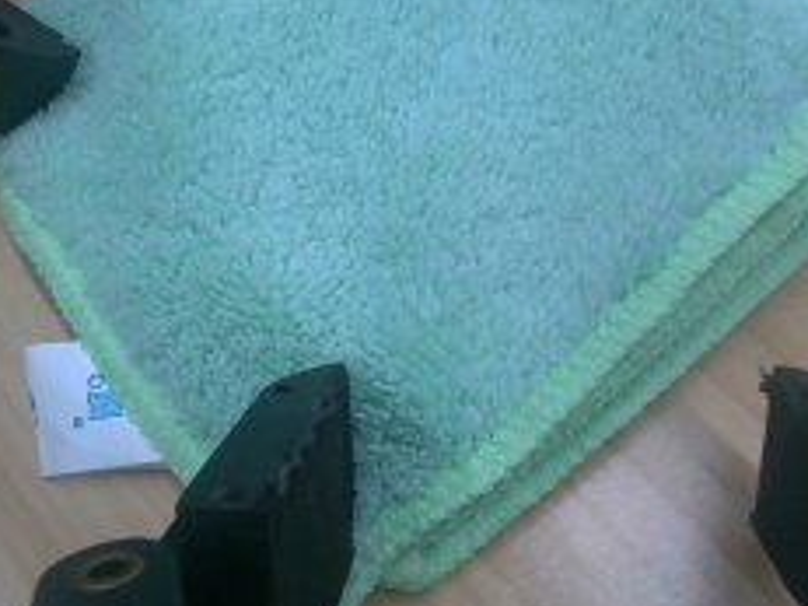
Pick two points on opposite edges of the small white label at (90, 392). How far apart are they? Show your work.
Real size ≈ 1.7 cm
Edges: (85, 349), (100, 470)
Apparent size = √((100 − 85)² + (470 − 349)²) = 122 px
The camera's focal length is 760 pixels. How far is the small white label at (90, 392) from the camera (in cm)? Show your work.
Depth = focal length × real size ÷ apparent size = 760 × 1.7 ÷ 122 = 10.6 cm
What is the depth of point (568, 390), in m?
0.09
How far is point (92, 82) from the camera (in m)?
0.13
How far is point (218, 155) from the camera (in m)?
0.10
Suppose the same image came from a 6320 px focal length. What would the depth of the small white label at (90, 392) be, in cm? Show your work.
Depth = focal length × real size ÷ apparent size = 6320 × 1.7 ÷ 122 = 88.1 cm
